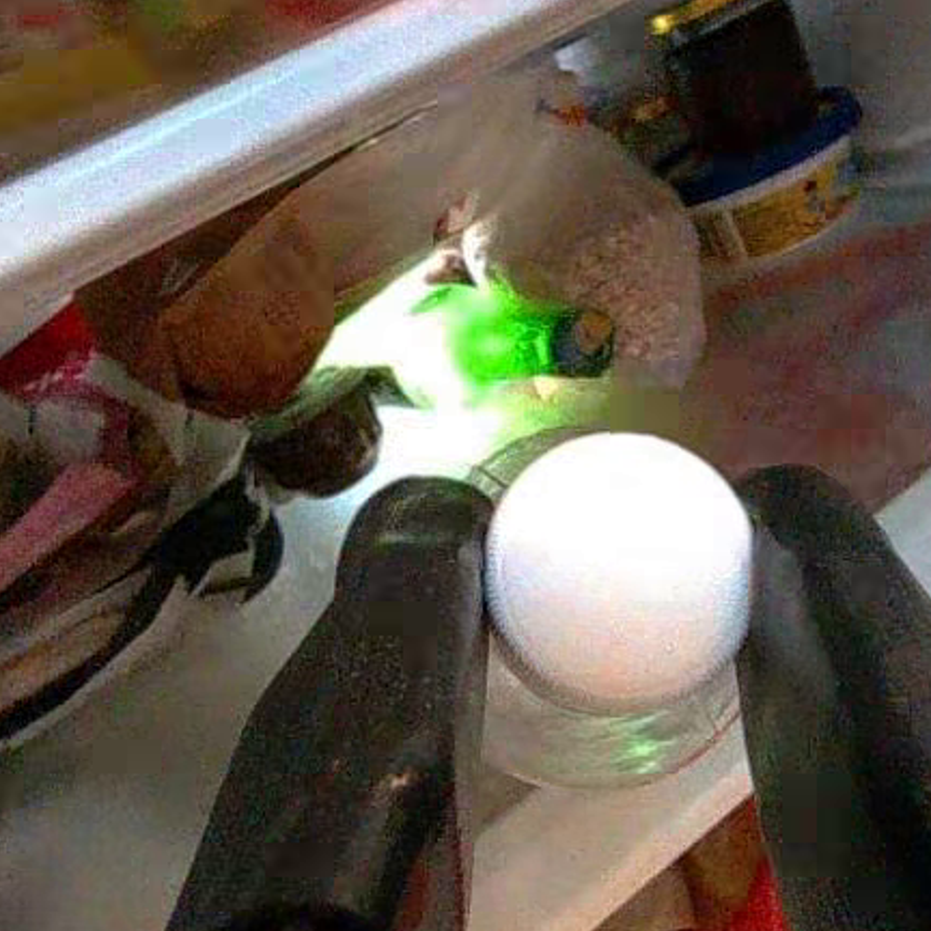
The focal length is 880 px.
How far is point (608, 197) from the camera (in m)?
0.389
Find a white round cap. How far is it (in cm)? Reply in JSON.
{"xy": [619, 537], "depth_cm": 8.8}
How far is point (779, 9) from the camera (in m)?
0.418
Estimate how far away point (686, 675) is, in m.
0.086
